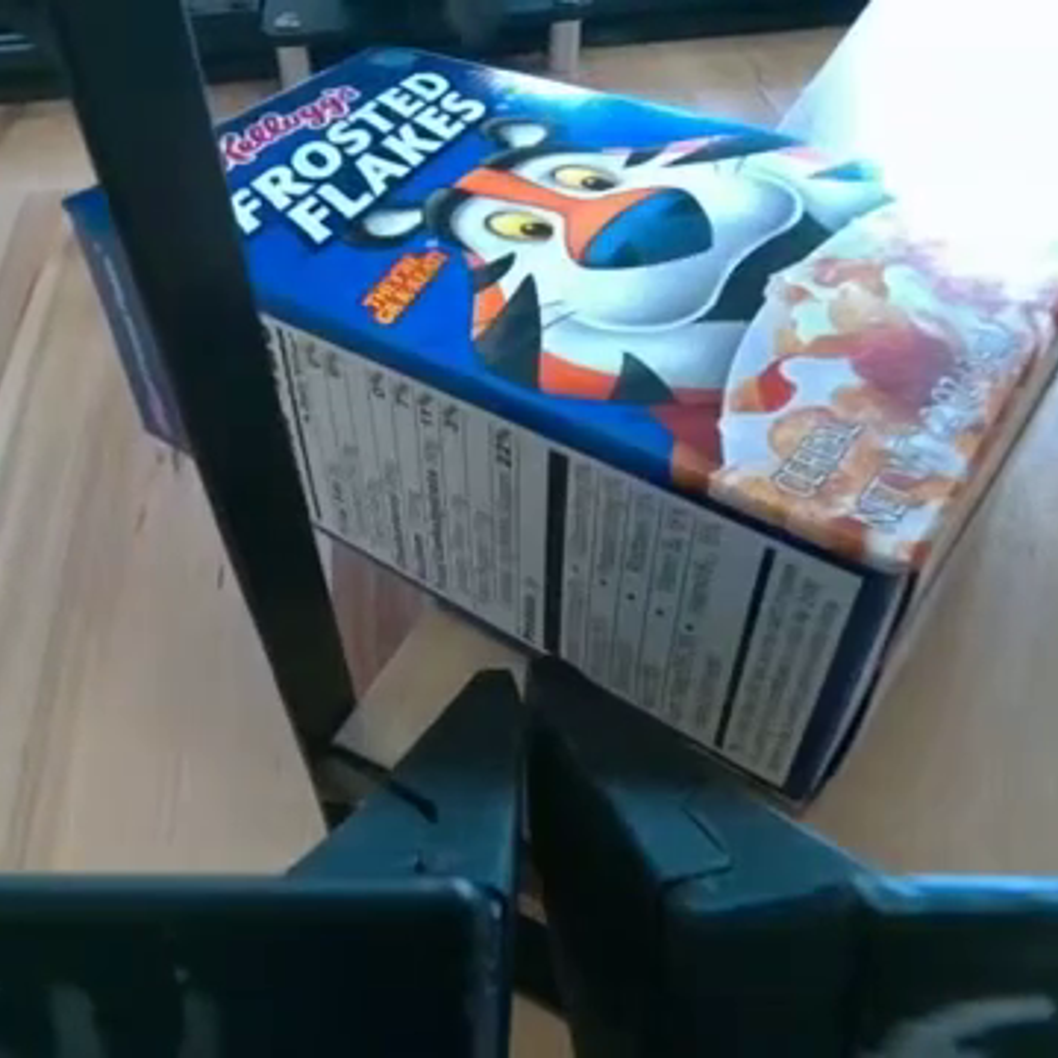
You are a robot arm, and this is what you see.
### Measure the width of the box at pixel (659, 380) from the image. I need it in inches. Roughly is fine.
For the box at pixel (659, 380), the width is 3 inches.

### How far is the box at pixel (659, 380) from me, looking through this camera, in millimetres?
The depth of the box at pixel (659, 380) is 97 millimetres.

